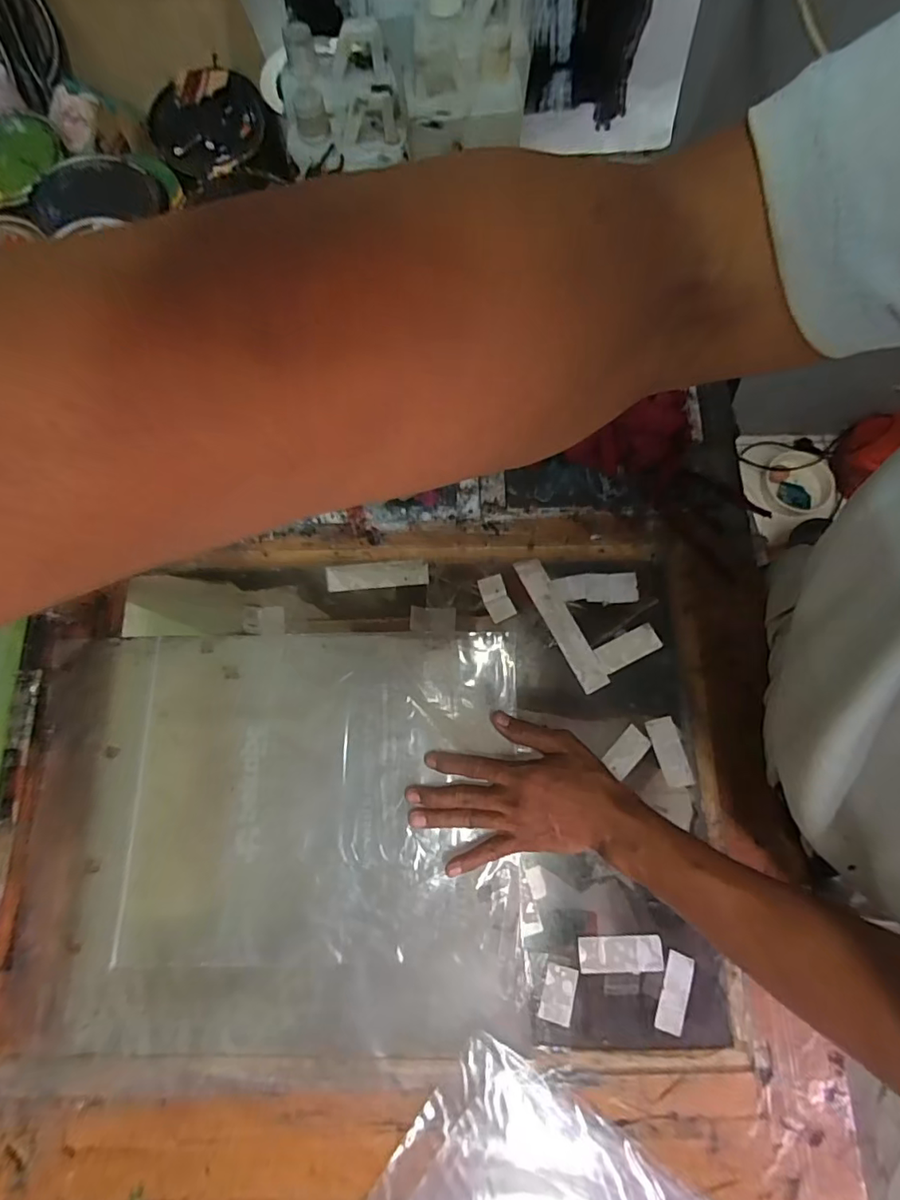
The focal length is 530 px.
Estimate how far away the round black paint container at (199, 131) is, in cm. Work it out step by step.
Edge pixels: (147, 124), (266, 124)
Actual span ~ 10.8 cm
Span in the image = 266 - 147 = 119 px
Distance from the camera = focal length * actual span / span in the image = 530 * 10.8 / 119 = 48.1 cm
